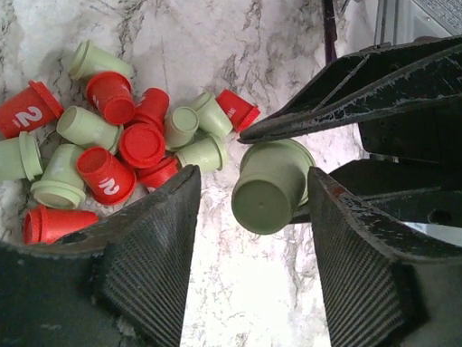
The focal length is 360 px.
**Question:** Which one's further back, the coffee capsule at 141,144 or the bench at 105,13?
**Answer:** The bench.

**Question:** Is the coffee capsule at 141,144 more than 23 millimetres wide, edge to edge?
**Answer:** Yep.

